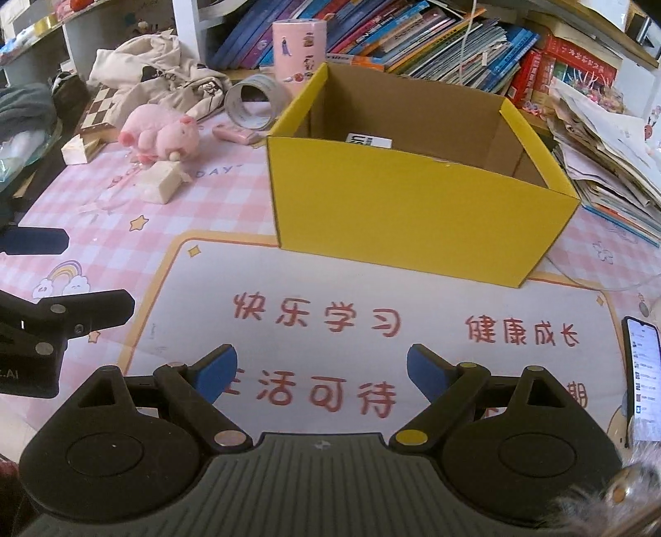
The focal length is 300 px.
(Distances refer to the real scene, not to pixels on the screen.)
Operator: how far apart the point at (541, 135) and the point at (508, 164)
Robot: 30.8 centimetres
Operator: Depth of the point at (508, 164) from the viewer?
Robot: 29.1 centimetres
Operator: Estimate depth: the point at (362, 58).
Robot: 45.6 centimetres
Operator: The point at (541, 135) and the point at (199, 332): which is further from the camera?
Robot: the point at (541, 135)
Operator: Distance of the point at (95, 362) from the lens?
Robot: 21.2 centimetres
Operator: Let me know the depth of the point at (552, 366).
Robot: 21.2 centimetres
